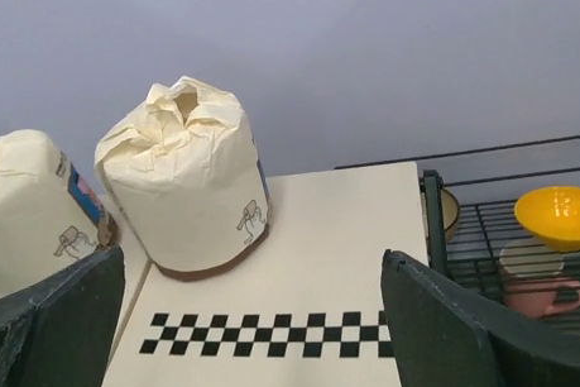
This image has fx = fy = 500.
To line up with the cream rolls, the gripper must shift left.
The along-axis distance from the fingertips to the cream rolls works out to 144 millimetres.
